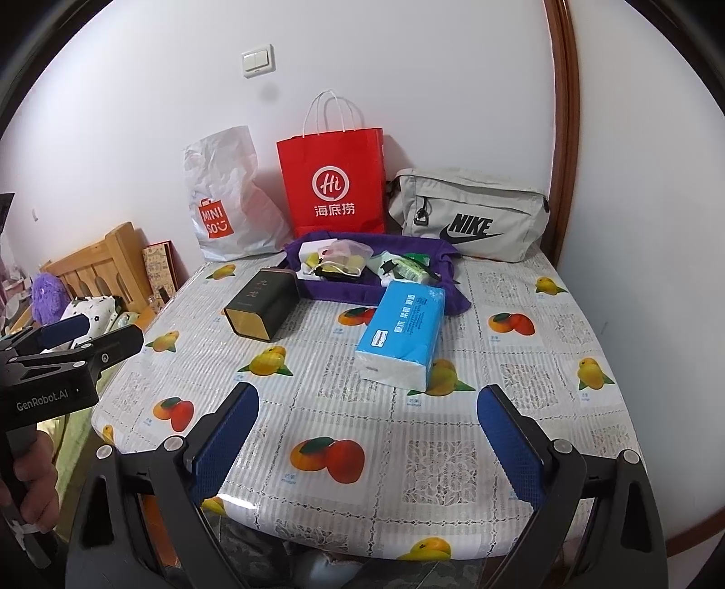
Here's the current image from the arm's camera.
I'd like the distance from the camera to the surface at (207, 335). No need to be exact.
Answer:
45 cm
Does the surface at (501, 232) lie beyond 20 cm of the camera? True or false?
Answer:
true
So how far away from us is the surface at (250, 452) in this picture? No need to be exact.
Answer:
28 cm
